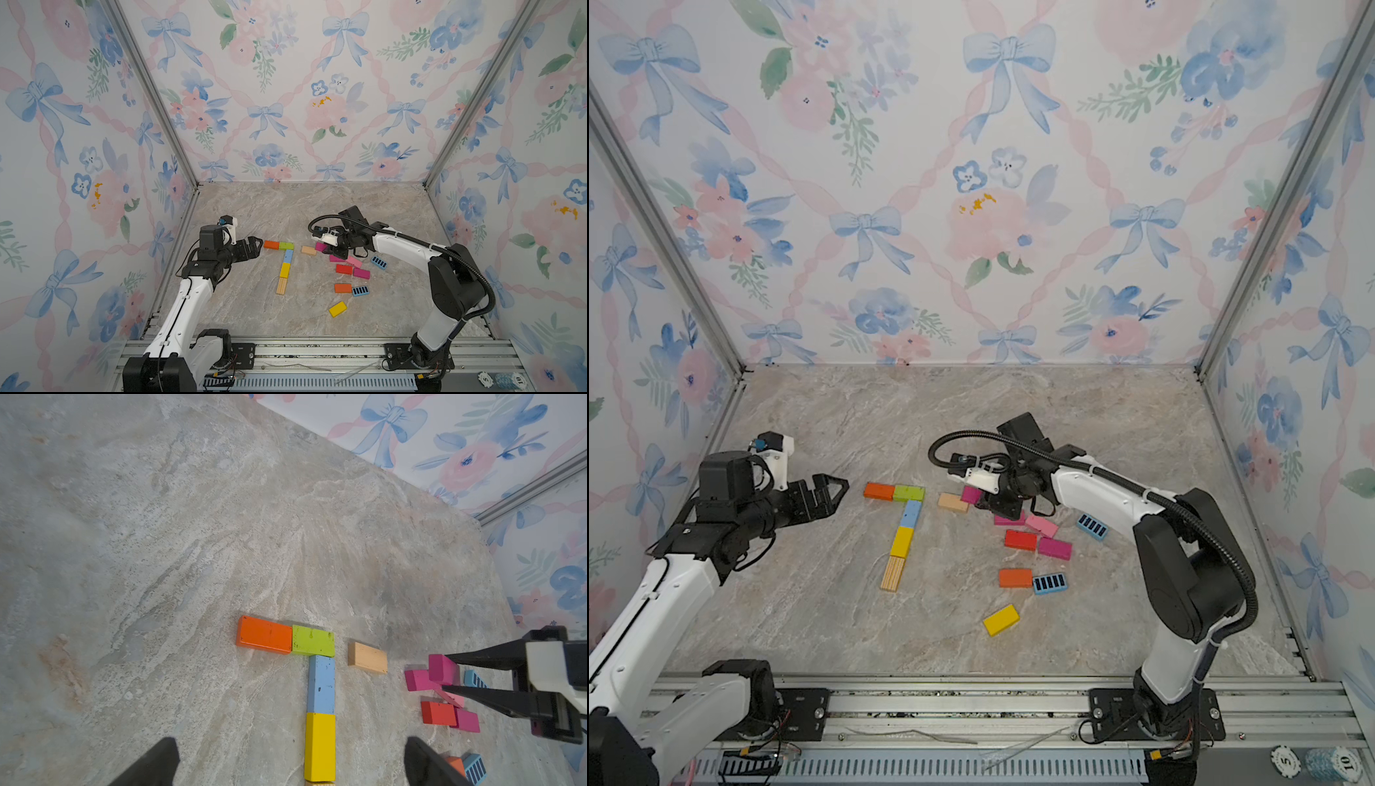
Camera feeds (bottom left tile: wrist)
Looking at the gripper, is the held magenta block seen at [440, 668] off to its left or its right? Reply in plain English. Compared with the jaws, the held magenta block seen at [440, 668] is off to the right.
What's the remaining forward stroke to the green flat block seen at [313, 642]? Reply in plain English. The approach depth from the fingertips to the green flat block seen at [313, 642] is about 17.5 cm.
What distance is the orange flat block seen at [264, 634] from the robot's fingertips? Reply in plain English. Straight-line range from the fingertips to the orange flat block seen at [264, 634]: 16.7 cm.
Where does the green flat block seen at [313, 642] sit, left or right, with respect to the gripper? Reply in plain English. In this image, the green flat block seen at [313, 642] sits on the gripper's right.
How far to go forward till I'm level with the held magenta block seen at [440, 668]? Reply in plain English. Along where the gripper points, the separation between its tips and the held magenta block seen at [440, 668] is 15.2 cm.
